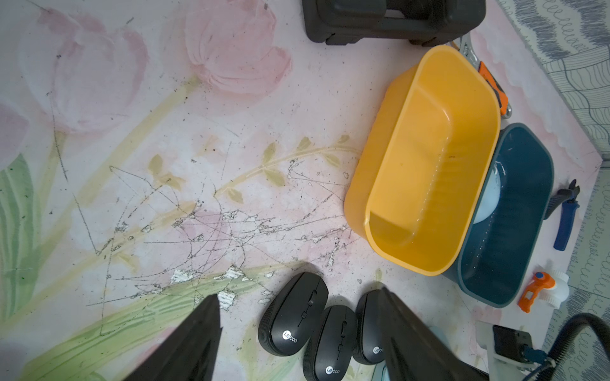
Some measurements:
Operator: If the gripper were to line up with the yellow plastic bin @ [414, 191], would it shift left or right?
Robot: right
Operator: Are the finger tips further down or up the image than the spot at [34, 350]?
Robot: Up.
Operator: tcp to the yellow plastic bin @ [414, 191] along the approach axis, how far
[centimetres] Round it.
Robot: 23
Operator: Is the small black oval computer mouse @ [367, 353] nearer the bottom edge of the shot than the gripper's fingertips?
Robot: Yes.
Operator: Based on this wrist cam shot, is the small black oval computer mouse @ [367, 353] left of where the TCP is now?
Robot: No.
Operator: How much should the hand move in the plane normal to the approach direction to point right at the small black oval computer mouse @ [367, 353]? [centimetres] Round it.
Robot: right 9 and down 23
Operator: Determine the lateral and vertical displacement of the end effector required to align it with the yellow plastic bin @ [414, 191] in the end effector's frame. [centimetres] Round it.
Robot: right 17 and down 7
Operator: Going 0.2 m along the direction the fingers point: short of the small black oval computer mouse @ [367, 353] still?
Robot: No.
